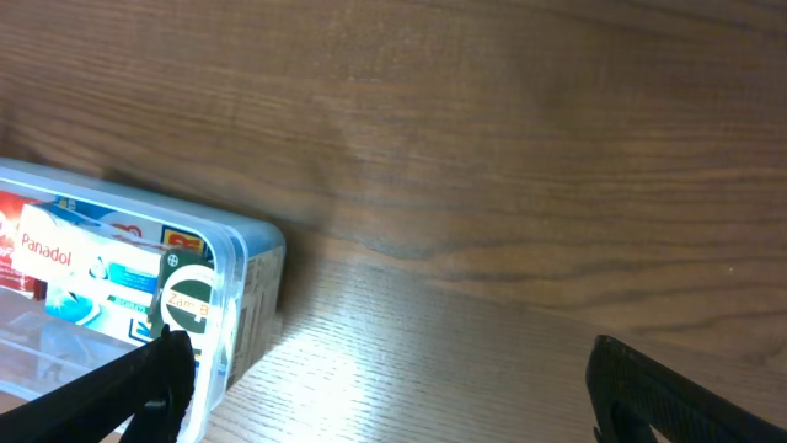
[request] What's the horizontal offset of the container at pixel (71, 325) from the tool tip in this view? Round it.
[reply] left 28 cm
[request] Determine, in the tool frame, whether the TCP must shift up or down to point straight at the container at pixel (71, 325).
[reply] down
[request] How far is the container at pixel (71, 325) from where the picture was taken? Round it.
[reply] 35 cm
